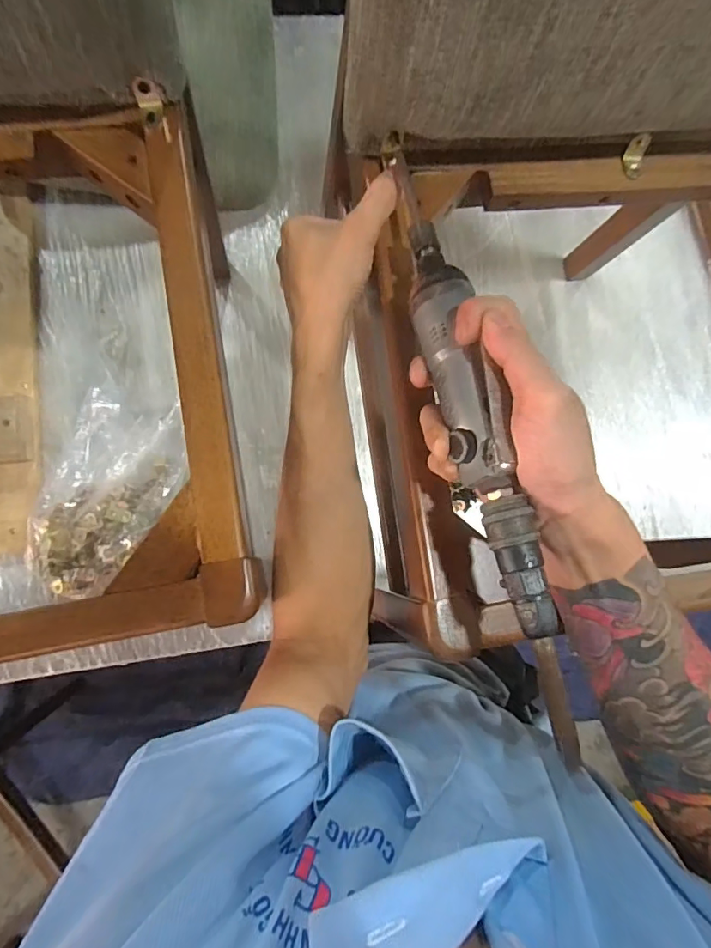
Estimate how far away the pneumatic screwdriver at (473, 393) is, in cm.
29.1
